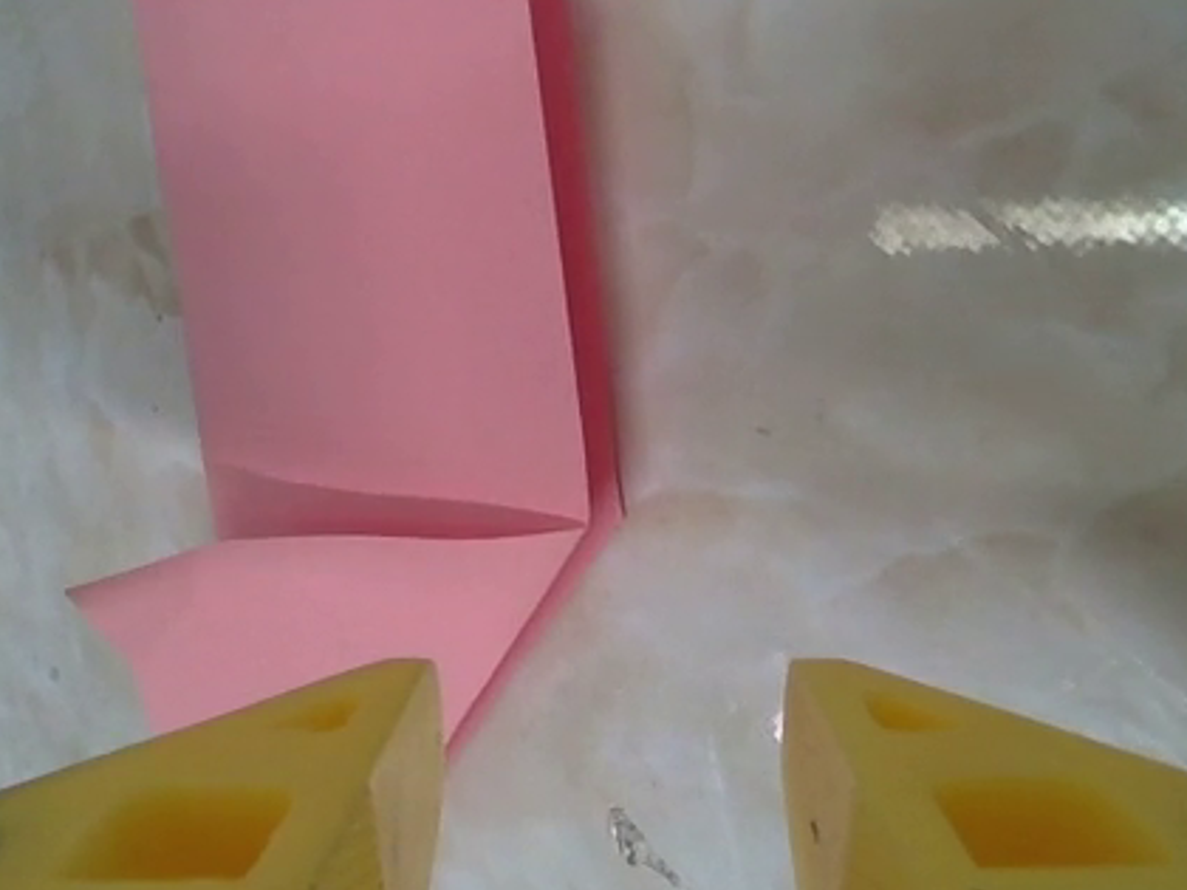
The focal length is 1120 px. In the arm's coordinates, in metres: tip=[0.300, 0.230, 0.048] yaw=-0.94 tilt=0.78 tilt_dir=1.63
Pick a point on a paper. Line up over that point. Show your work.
Paper: pixel (354, 18)
Where the gripper would land: (839, 593)
Offset right in the picture ~ -0.080 m
Offset up in the picture ~ 0.072 m
Picture right, in the arm's axes = (cos(yaw), sin(yaw)) = (cos(-0.94), sin(-0.94)) = (0.590, -0.808)
Picture up, in the arm's axes = (-sin(yaw), cos(yaw)) = (0.808, 0.590)
Move = offset right * picture right + offset up * picture up = -0.080 * (0.590, -0.808) + 0.072 * (0.808, 0.590) = (0.011, 0.107) m
Target = tip + move = (0.300, 0.230) + (0.011, 0.107) = (0.311, 0.337) m
Distance to move = sqrt(0.011**2 + 0.107**2) = 0.108 m
Lined up already (within 0.02 m)? 0.108 >= 0.02, so no
